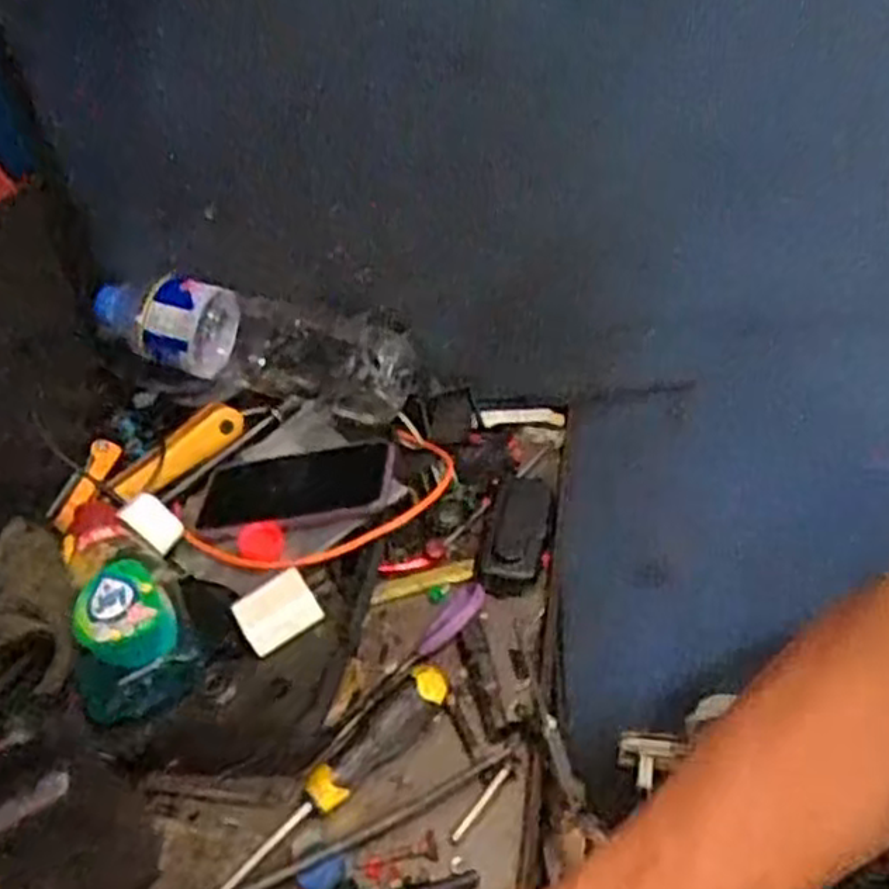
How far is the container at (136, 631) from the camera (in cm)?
62.2
